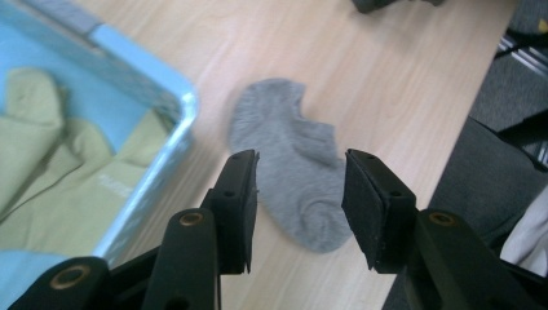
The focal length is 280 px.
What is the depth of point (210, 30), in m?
0.24
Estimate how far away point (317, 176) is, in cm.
23.2
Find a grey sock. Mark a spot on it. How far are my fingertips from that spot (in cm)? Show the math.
Where the fingertips would meet: at (298, 173), depth ≈ 11.4 cm
Grey sock: at (301, 167), depth ≈ 22.9 cm
Forward = object depth − fingertip depth = 22.9 − 11.4 = 11.5 cm
Right of the fingertips ≈ 1.3 cm
Down from the fingertips ≈ 0.2 cm
Straight-line distance = √(forward² + right² + down²) = √(11.5² + 1.3² + 0.2²) = 11.6 cm
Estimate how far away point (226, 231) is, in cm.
7.6
